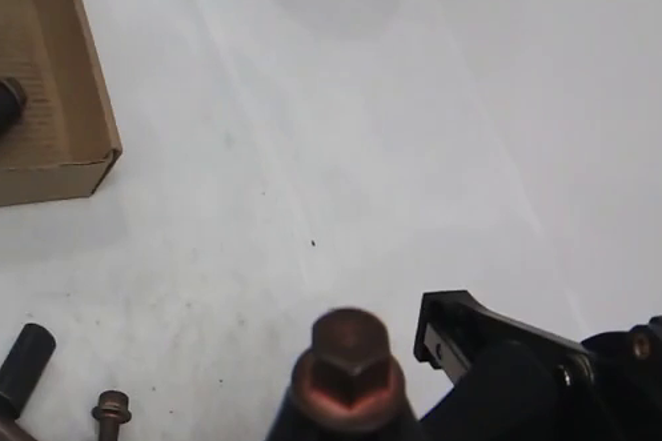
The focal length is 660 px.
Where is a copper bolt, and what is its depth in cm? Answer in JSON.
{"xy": [346, 379], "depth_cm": 9.8}
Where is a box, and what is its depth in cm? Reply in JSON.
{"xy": [0, 12], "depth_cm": 36.0}
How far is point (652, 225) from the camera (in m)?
0.527
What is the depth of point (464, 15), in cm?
63.4
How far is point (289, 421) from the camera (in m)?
0.102
